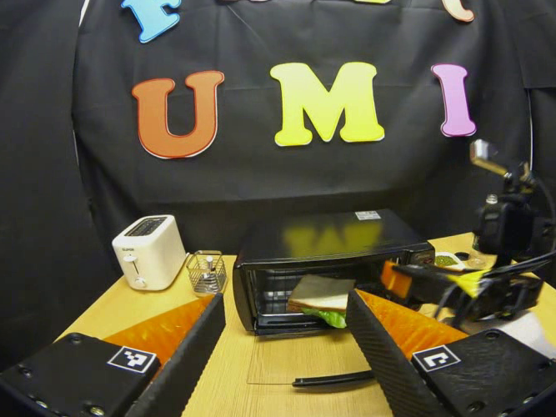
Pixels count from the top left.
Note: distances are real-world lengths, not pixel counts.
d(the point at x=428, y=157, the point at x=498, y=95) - 464 mm
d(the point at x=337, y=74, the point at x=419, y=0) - 505 mm
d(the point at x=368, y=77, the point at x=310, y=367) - 849 mm
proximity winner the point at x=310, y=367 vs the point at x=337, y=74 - The point at x=310, y=367
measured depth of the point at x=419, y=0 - 548 mm
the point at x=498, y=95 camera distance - 651 mm
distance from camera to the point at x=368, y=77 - 686 mm
